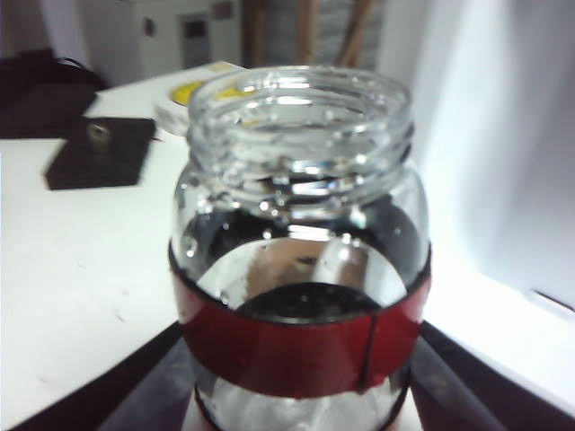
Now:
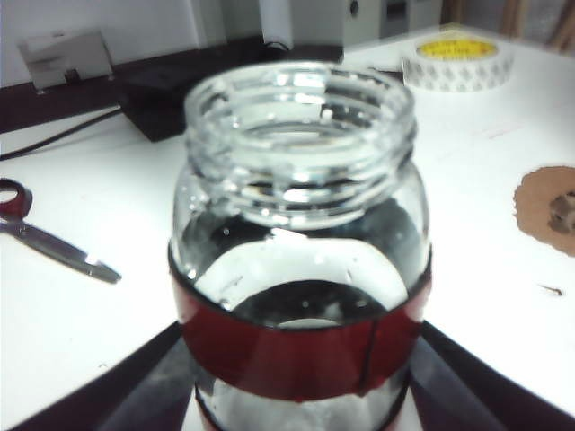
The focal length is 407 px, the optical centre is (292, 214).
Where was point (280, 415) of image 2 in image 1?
moved
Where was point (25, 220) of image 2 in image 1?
out of view
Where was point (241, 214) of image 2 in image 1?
moved
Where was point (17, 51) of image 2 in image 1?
out of view
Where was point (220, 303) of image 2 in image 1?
moved
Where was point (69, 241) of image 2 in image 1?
out of view
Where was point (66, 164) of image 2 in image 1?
out of view
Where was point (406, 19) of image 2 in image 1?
[207, 40]
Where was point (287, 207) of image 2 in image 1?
moved
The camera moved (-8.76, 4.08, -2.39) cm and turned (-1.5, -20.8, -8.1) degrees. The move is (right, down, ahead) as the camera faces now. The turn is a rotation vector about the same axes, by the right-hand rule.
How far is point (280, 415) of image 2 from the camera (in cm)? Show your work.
In image 1: it moved, so can't triangulate
Depth ≈ 8.0 cm
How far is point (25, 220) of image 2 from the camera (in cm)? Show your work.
In image 1: out of view, so can't triangulate
Depth ≈ 29.0 cm
